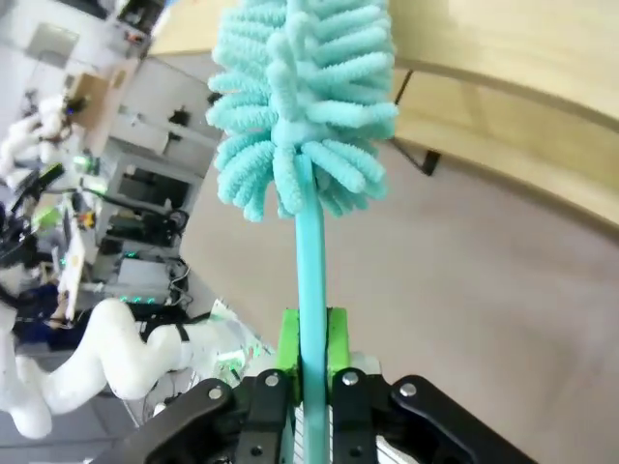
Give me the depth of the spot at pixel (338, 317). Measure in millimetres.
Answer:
132 millimetres
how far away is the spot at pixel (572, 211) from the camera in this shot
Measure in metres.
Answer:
0.390 metres
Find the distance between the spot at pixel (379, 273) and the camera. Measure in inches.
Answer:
22.4 inches
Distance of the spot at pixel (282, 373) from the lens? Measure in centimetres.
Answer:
10.2 centimetres
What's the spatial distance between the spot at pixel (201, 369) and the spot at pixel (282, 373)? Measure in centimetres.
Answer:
86.4 centimetres
